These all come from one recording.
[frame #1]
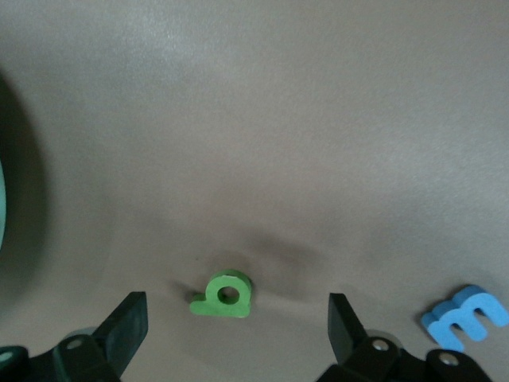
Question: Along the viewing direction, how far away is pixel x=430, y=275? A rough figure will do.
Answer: about 16 centimeters

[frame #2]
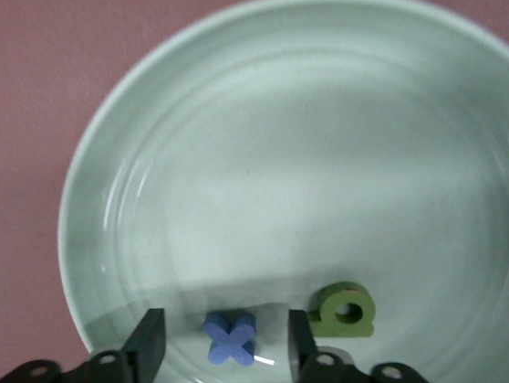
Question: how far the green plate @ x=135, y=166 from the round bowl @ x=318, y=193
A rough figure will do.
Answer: about 8 centimeters

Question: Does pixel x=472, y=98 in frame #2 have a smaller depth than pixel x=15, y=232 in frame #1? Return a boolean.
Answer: true

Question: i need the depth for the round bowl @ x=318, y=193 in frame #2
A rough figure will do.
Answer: about 15 centimeters

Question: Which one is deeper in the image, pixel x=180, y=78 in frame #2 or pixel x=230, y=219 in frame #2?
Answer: pixel x=230, y=219 in frame #2

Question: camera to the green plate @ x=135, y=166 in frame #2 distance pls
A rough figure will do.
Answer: about 15 centimeters

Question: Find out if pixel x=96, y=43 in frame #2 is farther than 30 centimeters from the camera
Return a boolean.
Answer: false

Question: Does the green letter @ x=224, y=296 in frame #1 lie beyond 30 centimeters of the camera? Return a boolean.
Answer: false

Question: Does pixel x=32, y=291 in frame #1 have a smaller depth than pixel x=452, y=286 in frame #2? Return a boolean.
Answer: false

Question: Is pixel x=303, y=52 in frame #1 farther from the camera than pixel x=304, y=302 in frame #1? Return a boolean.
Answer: false

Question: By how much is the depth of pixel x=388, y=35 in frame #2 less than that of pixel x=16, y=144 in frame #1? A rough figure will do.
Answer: 4 centimeters

